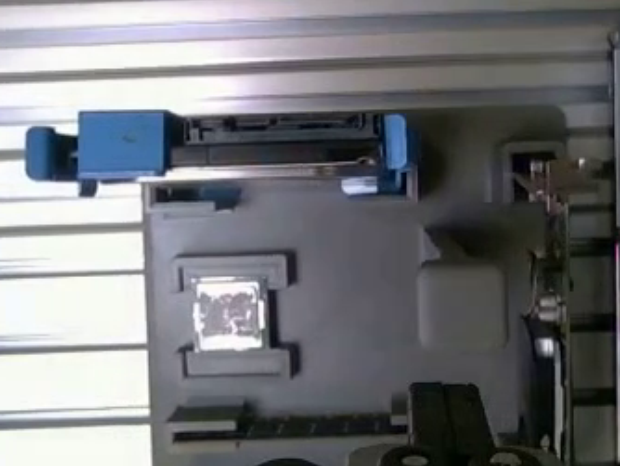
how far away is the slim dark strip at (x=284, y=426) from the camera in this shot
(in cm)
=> 37.7 centimeters
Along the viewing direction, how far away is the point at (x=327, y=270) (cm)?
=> 37.6 centimeters
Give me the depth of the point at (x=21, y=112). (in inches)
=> 15.5 inches
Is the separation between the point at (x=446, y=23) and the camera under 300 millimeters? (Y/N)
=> N
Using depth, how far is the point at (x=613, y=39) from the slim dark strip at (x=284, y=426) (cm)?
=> 25.4 centimeters
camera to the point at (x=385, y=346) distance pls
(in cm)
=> 37.6 centimeters
